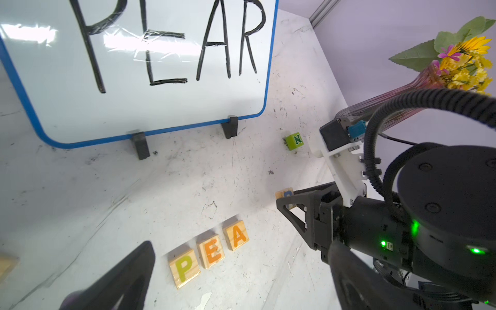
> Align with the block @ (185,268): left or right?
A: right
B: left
B
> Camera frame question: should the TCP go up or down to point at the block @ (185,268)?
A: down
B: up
A
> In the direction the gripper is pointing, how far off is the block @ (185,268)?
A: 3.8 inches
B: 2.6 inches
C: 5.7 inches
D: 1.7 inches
B
